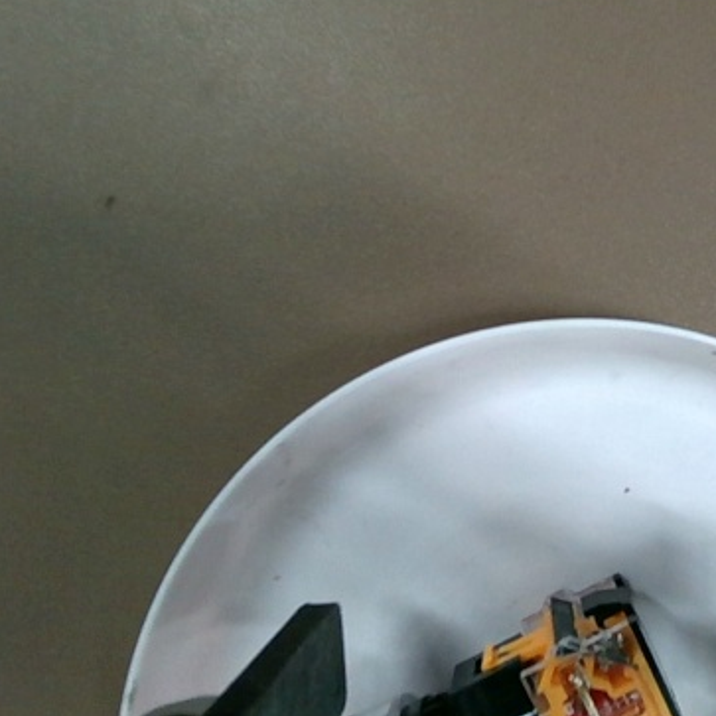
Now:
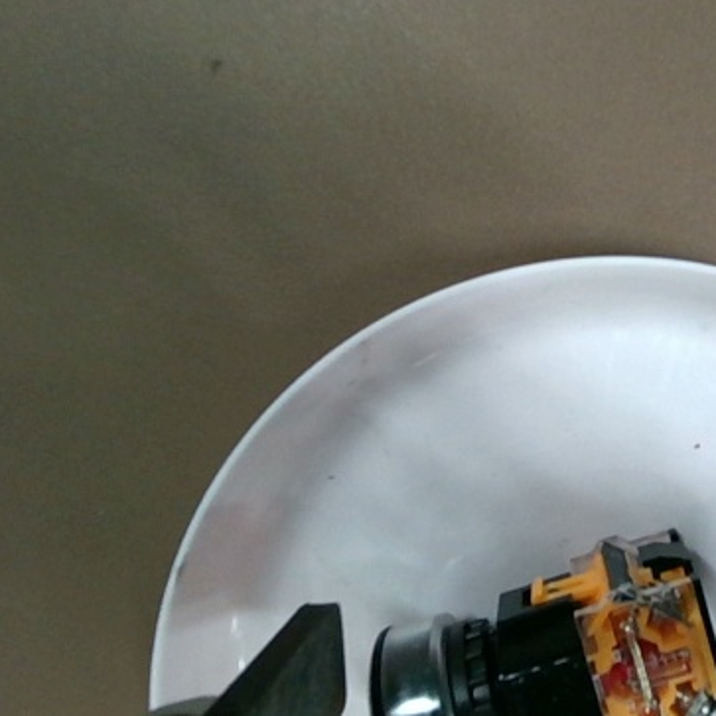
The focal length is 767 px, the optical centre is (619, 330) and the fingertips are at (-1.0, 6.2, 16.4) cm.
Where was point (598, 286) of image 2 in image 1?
[503, 355]
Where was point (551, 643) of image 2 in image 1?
[504, 707]
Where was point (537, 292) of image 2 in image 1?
[445, 369]
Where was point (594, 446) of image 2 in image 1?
[528, 506]
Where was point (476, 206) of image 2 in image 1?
[379, 295]
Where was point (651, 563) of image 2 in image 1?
[593, 611]
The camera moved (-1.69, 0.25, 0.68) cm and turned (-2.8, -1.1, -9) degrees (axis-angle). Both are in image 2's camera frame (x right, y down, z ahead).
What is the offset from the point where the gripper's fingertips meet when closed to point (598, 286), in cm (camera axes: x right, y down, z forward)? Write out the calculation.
Match in image 1: (503, 355)
Lens distortion: small
Corrected for the turn = (503, 355) rotated by (2.8, 1.1, 9) degrees = (518, 300)
Shift in x = 518 − 598 = -80 px
Pixels from centre = 518 − 619 = -101 px
Depth = (focal length × move right − pixels from centre × move ahead) / shift = (767 × (-1.69) − (-101) × 0.68) / (-80) = (-1296.23 − (-68.68)) / (-80) = -1227.55 / (-80) = 15.3 cm
Right of the camera = (x − centre x) × depth / focal length = (598 − 619) × 15.3 / 767 = -0.4 cm
Down from the camera = (y − centre y) × depth / focal length = (286 − 330) × 15.3 / 767 = -0.9 cm
Offset = (right, down, depth) − fingertips = (-0.4, -0.9, 15.3) − (-1.0, 6.2, 16.4) = (0.6, -7.1, -1.1) cm
Is that point where the fingertips would close? no
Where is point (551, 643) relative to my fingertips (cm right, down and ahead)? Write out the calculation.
Match in image 1: (504, 707)
Lens distortion: small
Corrected for the turn = (504, 707) rotated by (2.8, 1.1, 9) degrees = (468, 640)
Shift in x = 468 − 551 = -83 px
Pixels from centre = 468 − 619 = -151 px
Depth = (focal length × move right − pixels from centre × move ahead) / shift = (767 × (-1.69) − (-151) × 0.68) / (-83) = (-1296.23 − (-102.68)) / (-83) = -1193.55 / (-83) = 14.4 cm
Right of the camera = (x − centre x) × depth / focal length = (551 − 619) × 14.4 / 767 = -1.3 cm
Down from the camera = (y − centre y) × depth / focal length = (643 − 330) × 14.4 / 767 = 5.9 cm
Offset = (right, down, depth) − fingertips = (-1.3, 5.9, 14.4) − (-1.0, 6.2, 16.4) = (-0.3, -0.3, -2.0) cm
Is that point where the fingertips would close? yes
